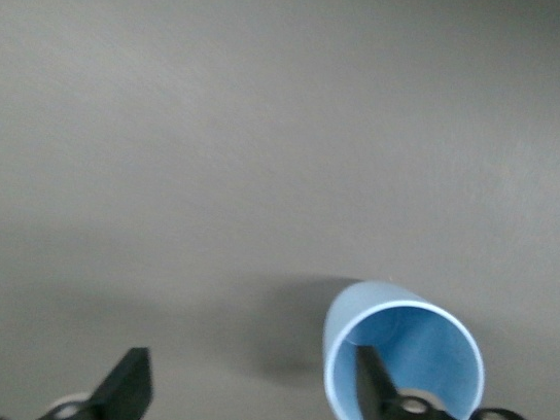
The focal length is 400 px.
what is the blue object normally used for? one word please drinking
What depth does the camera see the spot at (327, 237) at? approx. 29.5cm
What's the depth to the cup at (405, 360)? approx. 26.4cm
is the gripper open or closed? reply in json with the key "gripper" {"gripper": "open"}
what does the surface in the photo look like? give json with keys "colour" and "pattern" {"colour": "grey", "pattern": "plain"}
